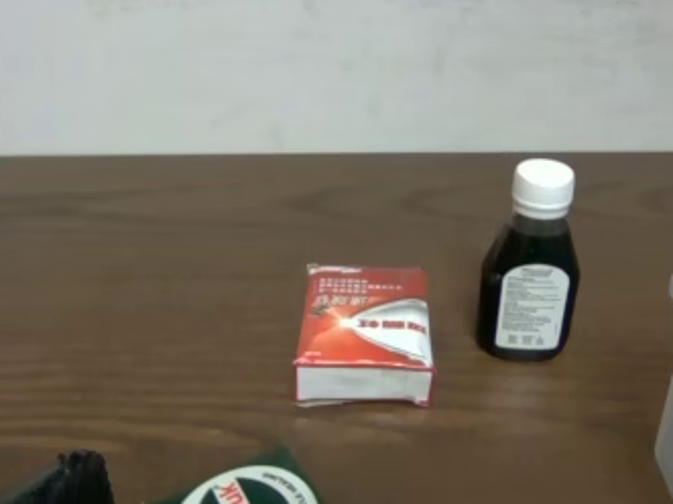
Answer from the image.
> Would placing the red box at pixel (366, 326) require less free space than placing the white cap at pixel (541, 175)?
no
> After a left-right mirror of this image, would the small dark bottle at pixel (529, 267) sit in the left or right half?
left
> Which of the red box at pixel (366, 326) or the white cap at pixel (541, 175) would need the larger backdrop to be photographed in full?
the red box
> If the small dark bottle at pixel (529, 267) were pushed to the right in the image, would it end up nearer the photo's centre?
no
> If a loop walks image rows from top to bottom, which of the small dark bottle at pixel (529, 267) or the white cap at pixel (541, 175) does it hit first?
the white cap
